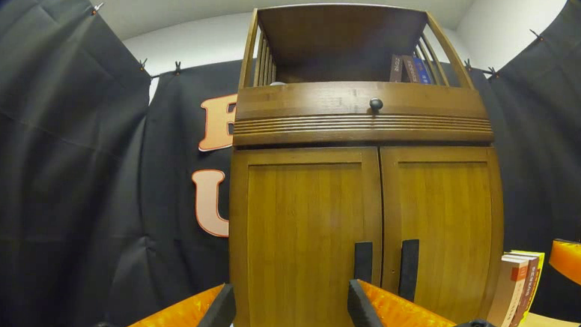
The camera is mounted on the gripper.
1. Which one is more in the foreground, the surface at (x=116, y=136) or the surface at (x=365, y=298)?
the surface at (x=365, y=298)
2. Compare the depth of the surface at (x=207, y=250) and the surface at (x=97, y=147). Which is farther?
the surface at (x=207, y=250)
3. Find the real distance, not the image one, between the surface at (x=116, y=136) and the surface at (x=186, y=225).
~55.0 centimeters
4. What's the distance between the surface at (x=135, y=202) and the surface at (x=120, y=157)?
~23.1 centimeters
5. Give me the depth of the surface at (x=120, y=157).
~85.7 centimeters
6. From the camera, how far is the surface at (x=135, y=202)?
~88.8 centimeters
